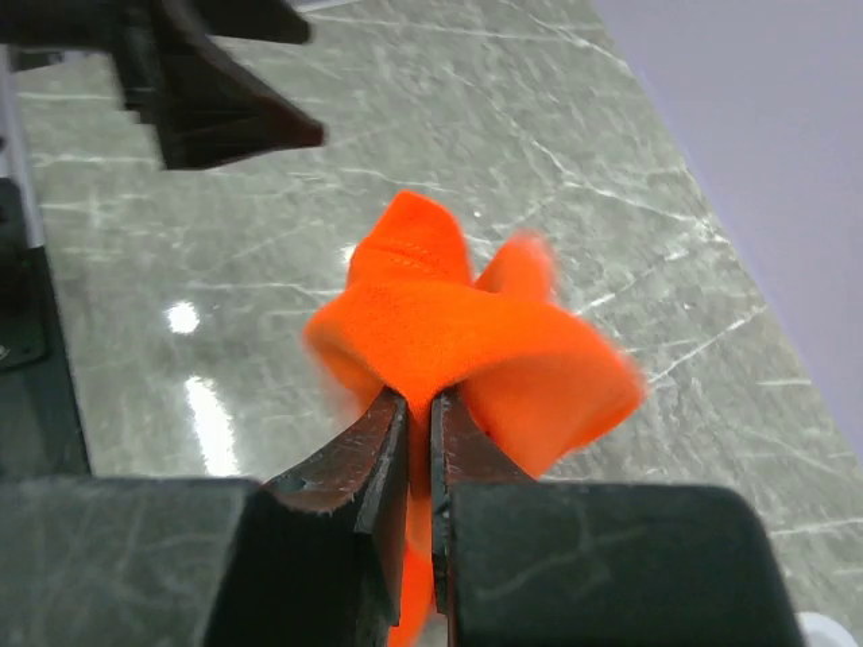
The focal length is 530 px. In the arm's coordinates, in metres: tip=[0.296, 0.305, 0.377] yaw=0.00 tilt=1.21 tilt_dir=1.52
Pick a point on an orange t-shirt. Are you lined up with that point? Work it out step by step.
Orange t-shirt: pixel (459, 337)
Spot straight below the gripper: (423, 386)
Gap right in the picture ≈ 0.009 m
Gap up in the picture ≈ 0.011 m
Picture right, in the arm's axes = (cos(yaw), sin(yaw)) = (cos(0.00), sin(0.00)) = (1.000, 0.000)
Picture up, in the arm's axes = (-sin(yaw), cos(yaw)) = (0.000, 1.000)
Move = gap right × picture right + gap up × picture up = 0.009 × (1.000, 0.000) + 0.011 × (0.000, 1.000) = (0.009, 0.011) m
Target = tip + move = (0.296, 0.305) + (0.009, 0.011) = (0.305, 0.316) m
Distance to move = √(0.009² + 0.011²) = 0.014 m
Lined up (within 0.02 m)? 0.014 < 0.02, so yes
